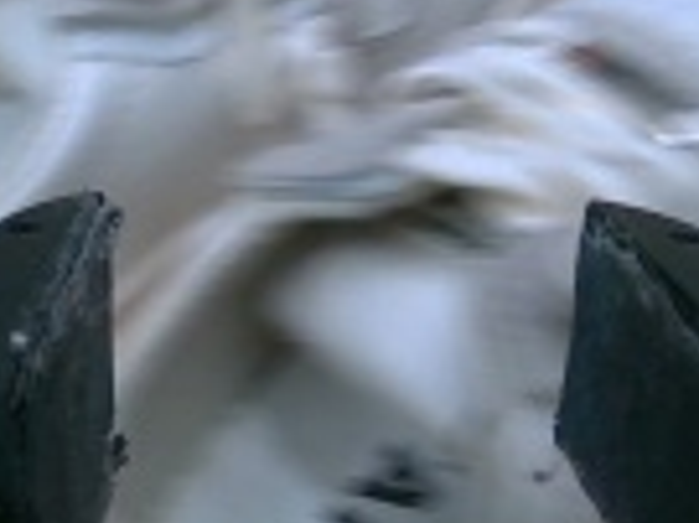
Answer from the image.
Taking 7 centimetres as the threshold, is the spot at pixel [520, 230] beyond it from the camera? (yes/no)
Yes.
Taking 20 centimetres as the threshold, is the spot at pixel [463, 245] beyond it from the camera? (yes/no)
No.
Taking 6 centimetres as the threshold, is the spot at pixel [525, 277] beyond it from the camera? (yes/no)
Yes.
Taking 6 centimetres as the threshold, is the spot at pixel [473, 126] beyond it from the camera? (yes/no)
Yes.
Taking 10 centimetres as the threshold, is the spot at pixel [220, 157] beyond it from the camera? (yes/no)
Yes.
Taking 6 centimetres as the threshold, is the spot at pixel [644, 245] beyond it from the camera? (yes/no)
Yes.
